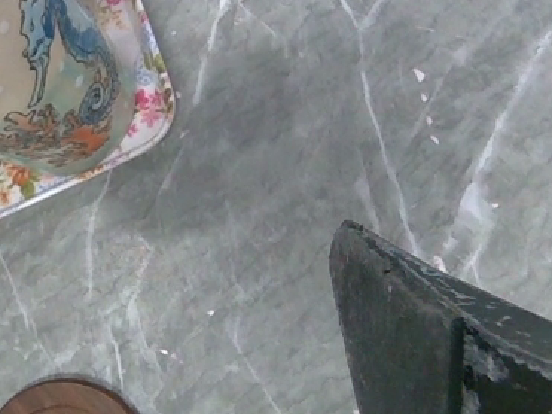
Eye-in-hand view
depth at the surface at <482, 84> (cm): 28.5
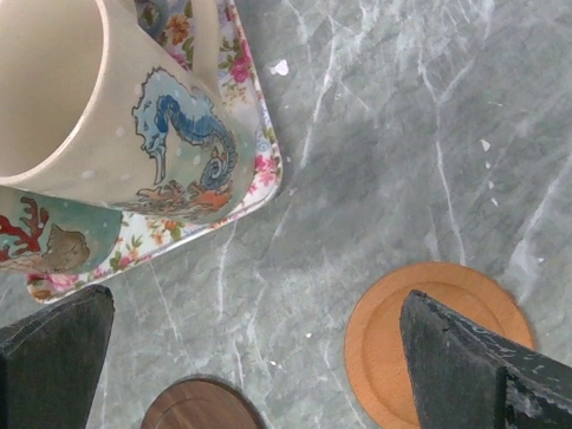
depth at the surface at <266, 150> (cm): 31.6
